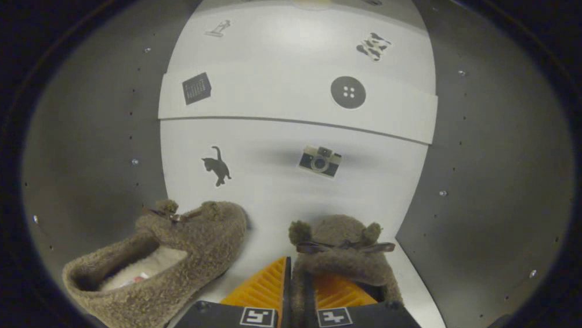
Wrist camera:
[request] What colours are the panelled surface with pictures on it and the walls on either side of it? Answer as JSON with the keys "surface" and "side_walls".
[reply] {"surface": "white", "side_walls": "grey"}
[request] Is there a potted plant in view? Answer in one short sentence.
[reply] No, there is no potted plant in view.
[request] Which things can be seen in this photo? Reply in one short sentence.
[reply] There are two fuzzy brown slippers, an orange and black gripper, and a white surface with pictures of a cat, a camera, a button and other shapes.
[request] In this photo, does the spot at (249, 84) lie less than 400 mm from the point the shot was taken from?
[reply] yes
